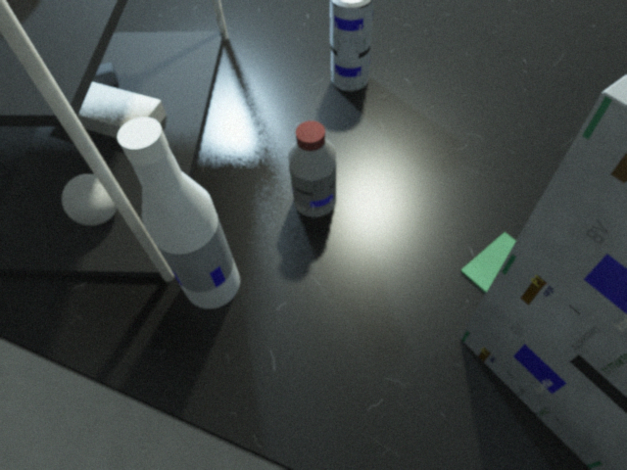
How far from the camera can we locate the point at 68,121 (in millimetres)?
335

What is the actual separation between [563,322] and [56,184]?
57.5cm

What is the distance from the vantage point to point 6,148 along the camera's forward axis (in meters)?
0.658

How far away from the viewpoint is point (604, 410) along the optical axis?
0.355 meters

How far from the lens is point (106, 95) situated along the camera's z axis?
2.130ft

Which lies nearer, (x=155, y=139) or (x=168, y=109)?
(x=155, y=139)

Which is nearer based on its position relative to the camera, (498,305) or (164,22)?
(498,305)

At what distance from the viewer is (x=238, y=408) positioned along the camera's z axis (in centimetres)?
45.9

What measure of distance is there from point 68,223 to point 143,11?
0.438 metres

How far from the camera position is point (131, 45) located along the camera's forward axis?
749 mm

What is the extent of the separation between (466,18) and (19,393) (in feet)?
3.883

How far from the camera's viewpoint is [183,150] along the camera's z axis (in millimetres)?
626

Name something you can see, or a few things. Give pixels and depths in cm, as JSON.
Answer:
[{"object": "ball", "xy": [87, 201], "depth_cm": 52.4}, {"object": "bottle", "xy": [313, 170], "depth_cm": 50.6}]

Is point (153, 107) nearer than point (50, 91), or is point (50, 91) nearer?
point (50, 91)

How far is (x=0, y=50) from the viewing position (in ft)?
1.243

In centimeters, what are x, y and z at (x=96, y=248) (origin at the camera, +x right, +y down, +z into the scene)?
(-24.6, 1.5, 55.1)

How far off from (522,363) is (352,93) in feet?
1.409

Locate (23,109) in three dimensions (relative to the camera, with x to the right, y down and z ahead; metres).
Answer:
(-0.204, -0.088, 0.341)
